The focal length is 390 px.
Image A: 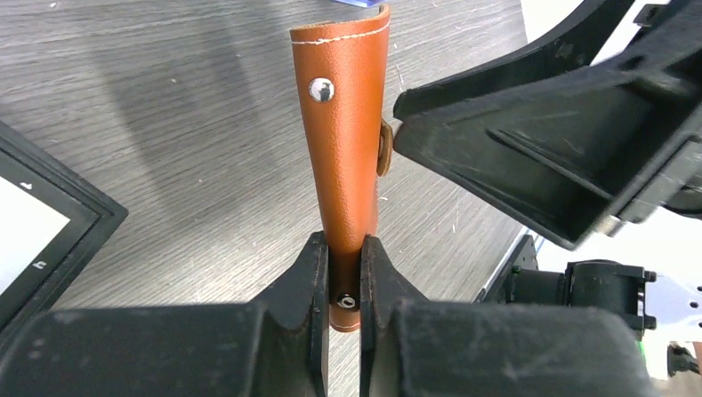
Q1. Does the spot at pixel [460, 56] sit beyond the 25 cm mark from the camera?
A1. yes

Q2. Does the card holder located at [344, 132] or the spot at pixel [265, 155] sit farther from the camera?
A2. the spot at pixel [265, 155]

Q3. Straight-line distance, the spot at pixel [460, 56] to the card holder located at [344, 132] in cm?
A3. 37.7 cm

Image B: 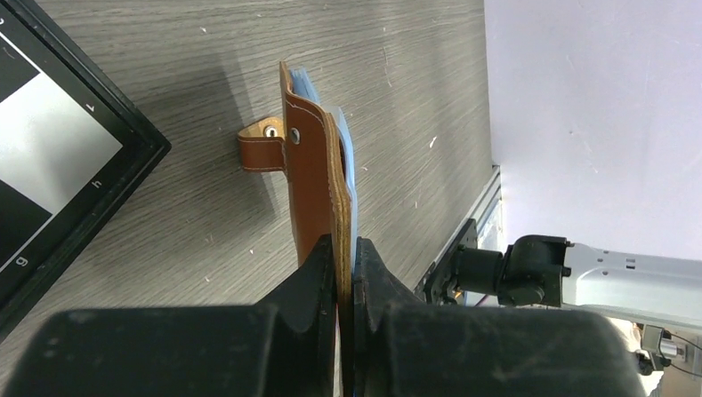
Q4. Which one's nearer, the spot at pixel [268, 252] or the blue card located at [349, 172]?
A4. the blue card located at [349, 172]

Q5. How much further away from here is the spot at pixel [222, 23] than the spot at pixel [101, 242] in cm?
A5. 4.6 cm

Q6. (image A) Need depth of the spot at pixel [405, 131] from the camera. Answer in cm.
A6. 14.5 cm

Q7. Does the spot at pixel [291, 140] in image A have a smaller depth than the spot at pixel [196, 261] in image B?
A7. no

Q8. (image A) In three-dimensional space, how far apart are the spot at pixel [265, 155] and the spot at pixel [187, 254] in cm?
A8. 7.5 cm

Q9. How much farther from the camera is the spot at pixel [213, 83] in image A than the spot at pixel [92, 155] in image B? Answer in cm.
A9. 6.7 cm

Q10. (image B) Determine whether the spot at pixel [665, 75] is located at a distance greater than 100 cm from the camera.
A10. no

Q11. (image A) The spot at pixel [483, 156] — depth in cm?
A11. 14.4 cm

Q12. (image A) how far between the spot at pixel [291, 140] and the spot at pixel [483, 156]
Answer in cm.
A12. 14.2 cm

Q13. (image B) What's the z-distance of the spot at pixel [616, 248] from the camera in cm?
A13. 72.1 cm

